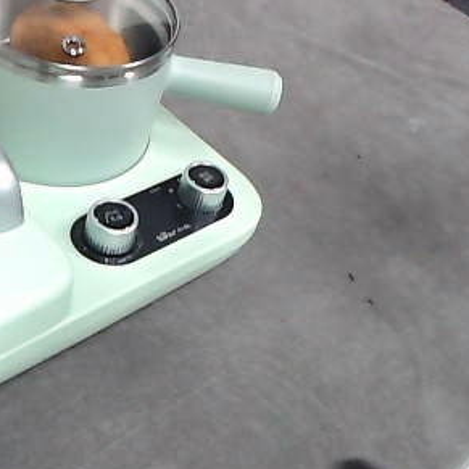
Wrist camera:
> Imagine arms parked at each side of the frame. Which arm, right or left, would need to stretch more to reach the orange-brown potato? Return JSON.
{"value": "right"}
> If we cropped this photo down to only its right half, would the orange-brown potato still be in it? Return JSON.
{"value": "no"}
